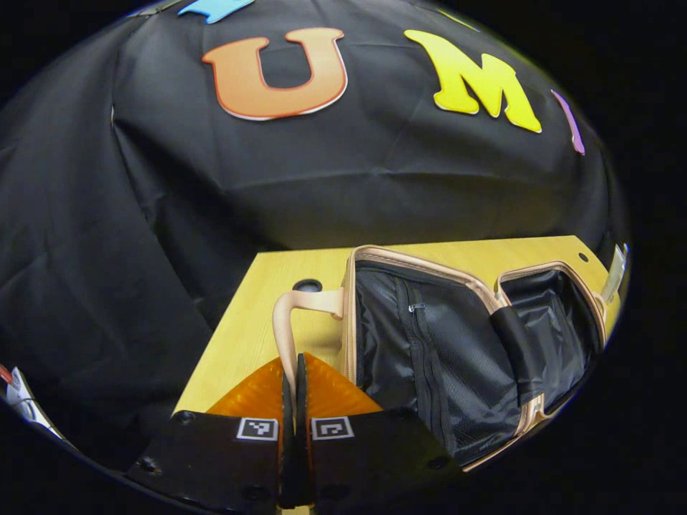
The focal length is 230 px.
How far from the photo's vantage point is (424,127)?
0.373 metres

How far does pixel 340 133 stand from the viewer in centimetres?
38.7

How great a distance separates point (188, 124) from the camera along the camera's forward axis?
32.3 centimetres

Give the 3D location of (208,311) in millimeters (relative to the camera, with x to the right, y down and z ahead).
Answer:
(-379, 179, 556)

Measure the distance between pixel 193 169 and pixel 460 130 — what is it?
1.904 feet

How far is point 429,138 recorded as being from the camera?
15.13 inches

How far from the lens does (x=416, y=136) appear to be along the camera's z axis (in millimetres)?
385

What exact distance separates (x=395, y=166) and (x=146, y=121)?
0.562m

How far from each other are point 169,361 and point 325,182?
2.203 feet

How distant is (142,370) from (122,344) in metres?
0.117

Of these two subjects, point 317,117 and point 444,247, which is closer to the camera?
point 317,117

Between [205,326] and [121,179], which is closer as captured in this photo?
[121,179]

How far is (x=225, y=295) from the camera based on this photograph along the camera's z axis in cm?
57.5

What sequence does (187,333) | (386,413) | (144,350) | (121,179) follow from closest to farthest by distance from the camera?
(386,413)
(121,179)
(144,350)
(187,333)

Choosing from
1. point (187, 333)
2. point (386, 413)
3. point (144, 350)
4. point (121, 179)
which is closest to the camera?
point (386, 413)

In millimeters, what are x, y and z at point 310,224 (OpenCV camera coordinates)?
(-71, -82, 489)

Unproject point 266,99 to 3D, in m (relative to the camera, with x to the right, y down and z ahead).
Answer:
(-0.131, -0.366, 0.338)

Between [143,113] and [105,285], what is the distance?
46.4 centimetres

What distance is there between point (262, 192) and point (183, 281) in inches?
13.46

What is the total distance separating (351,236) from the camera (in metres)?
0.507

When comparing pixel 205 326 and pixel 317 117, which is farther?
pixel 205 326

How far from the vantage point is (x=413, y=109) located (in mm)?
353

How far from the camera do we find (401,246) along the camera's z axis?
512 mm
